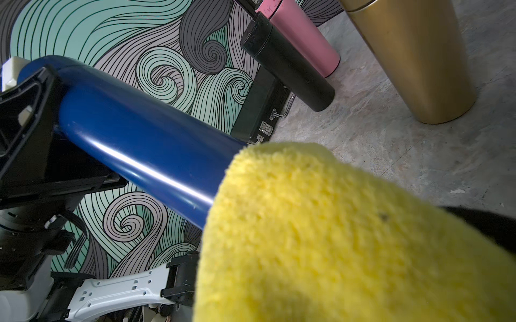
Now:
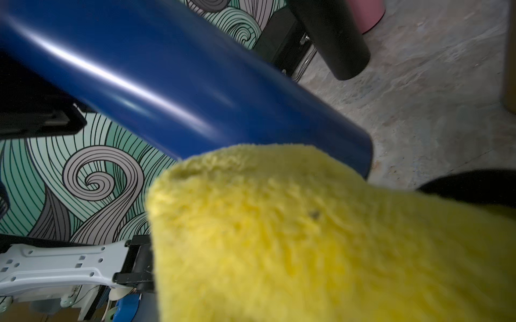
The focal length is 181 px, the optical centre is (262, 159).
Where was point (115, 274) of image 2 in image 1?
[162, 290]
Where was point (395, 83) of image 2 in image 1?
[353, 110]
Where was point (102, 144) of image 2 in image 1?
[134, 191]
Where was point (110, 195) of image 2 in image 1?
[140, 234]
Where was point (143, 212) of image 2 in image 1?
[168, 247]
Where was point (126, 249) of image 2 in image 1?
[168, 269]
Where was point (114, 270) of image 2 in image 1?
[161, 287]
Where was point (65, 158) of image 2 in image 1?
[105, 206]
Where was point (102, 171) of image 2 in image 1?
[134, 213]
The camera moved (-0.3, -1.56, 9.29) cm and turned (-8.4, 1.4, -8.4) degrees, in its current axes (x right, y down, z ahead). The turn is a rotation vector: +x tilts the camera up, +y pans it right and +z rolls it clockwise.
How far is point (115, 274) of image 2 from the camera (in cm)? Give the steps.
Match in image 1: (162, 290)
Lens distortion: small, but non-square pixels can throw off triangulation
Depth by eye: about 28.1 cm
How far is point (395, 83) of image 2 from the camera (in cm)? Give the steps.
Match in image 1: (353, 110)
Lens distortion: small, but non-square pixels can throw off triangulation
Depth by eye: about 26.3 cm
